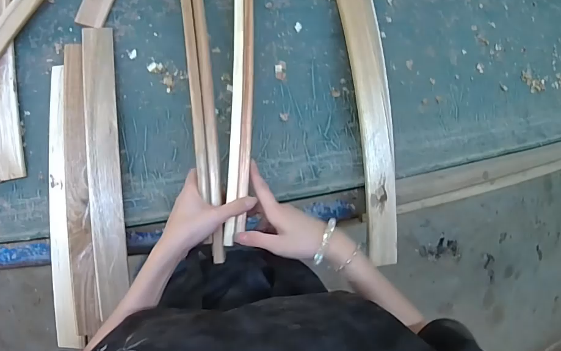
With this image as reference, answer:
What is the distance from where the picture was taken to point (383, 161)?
0.513m

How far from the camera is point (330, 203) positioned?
58.9cm

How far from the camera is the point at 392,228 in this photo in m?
0.506

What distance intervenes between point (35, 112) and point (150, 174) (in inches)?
8.27

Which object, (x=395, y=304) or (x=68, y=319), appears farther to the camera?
(x=68, y=319)

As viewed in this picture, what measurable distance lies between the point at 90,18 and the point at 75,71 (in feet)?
0.287

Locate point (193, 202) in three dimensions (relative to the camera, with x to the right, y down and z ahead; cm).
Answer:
(-9.7, 3.0, 41.2)

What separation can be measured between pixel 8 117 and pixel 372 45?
555 millimetres

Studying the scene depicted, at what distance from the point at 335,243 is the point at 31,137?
1.494 ft

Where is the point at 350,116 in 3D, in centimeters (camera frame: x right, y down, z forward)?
(10.9, -8.7, 56.1)

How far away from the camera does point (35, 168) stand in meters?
0.471

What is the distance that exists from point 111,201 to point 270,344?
32.7 centimetres

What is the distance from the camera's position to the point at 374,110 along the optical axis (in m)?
0.518

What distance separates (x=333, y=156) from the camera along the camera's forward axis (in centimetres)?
54.3

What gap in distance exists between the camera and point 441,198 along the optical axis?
0.616m

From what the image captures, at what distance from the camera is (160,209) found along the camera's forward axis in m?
0.484

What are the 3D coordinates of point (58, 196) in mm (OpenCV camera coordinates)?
(-296, 29, 441)

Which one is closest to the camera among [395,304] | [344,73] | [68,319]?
[395,304]

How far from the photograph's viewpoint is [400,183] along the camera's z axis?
57.8 centimetres

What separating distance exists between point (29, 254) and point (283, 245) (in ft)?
1.360

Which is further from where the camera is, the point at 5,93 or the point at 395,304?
the point at 5,93

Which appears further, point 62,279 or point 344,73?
point 344,73

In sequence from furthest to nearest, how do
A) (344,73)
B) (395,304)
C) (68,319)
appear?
(344,73) → (68,319) → (395,304)
